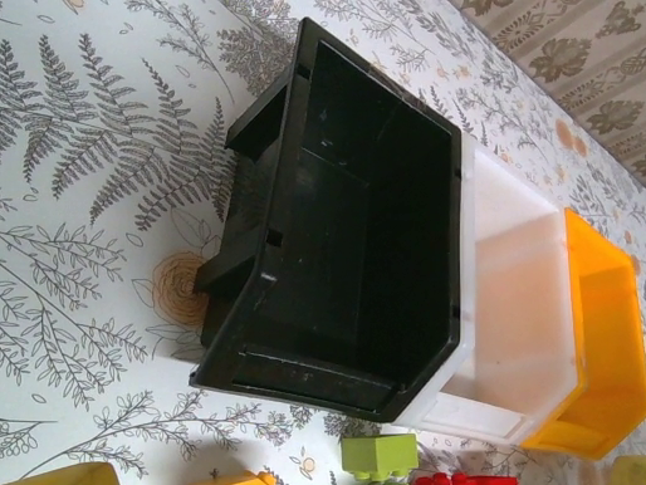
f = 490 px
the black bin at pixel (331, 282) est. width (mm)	130
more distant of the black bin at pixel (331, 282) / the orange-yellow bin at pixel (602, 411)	orange-yellow bin
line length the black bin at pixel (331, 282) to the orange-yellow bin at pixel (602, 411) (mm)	281
